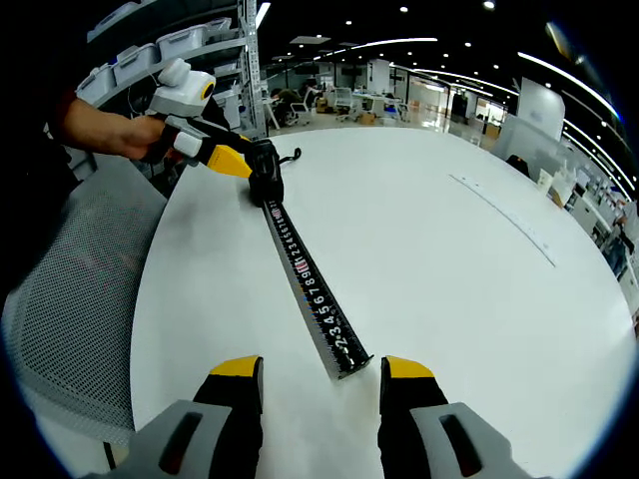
- how much behind the spot at 184,108 is the spot at 254,177
- roughly 9.6 centimetres
- In this image, is the spot at 191,299 over 9 centimetres away from the camera? (yes/no)
- yes
- How far off is the spot at 398,301 from whoever took this picture?
- roughly 17.1 centimetres
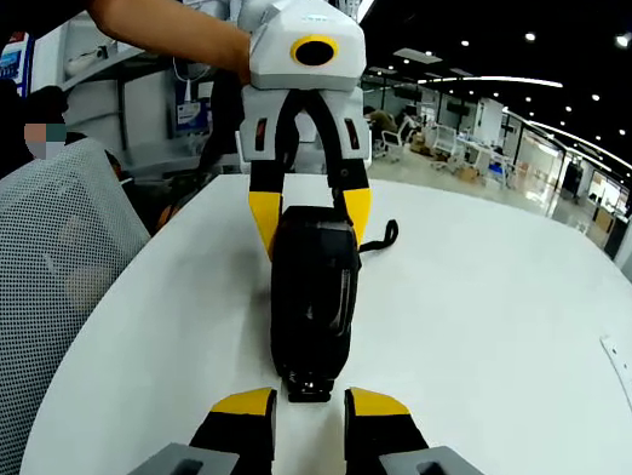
- how much behind the spot at 202,335 is the spot at 411,112
- roughly 445.8 centimetres
- In this image, is the spot at 253,295 over 11 centimetres away from the camera? (yes/no)
- yes
- How far off is the tape measure @ 312,287 from whoever took this picture?
- roughly 12.4 centimetres
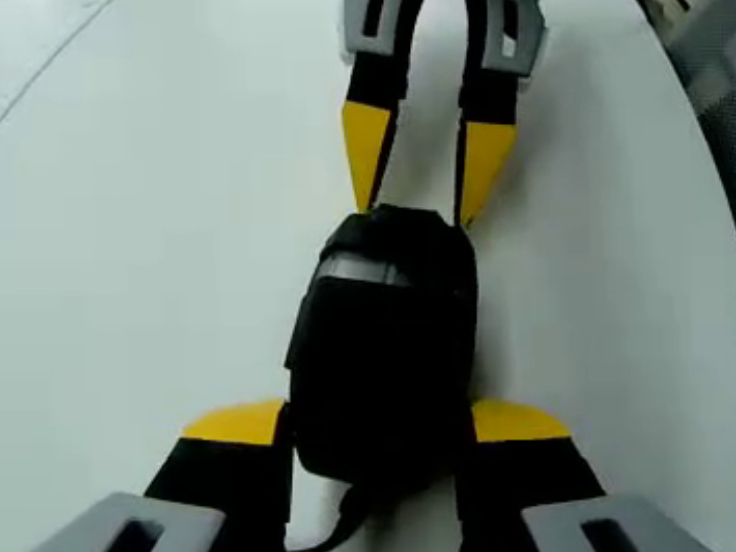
- how much behind the case @ 390,337 is the spot at 299,476
- roughly 6.2 centimetres
- In this image, is the spot at 233,19 over 78 centimetres away from the camera? (yes/no)
- no
- How far off is the spot at 295,277 from whoever took this picture?
- roughly 20.3 centimetres
